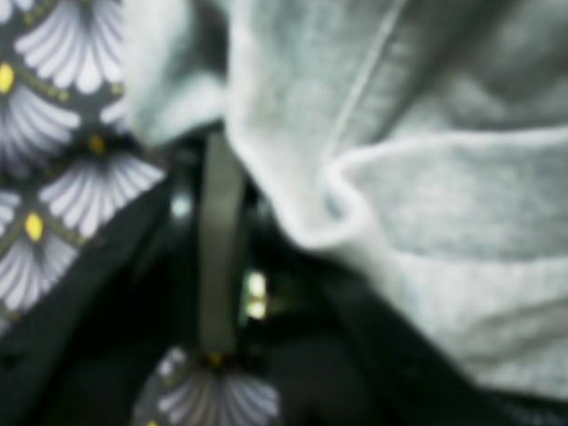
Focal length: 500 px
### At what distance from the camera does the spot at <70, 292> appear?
About 7.1 centimetres

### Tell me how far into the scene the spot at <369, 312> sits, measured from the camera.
About 7.6 centimetres

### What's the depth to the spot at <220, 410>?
About 12.3 centimetres

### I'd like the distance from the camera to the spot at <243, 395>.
About 12.2 centimetres

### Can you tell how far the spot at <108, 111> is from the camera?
About 10.7 centimetres

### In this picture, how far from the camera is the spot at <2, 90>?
About 10.4 centimetres

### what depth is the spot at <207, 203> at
About 9.7 centimetres

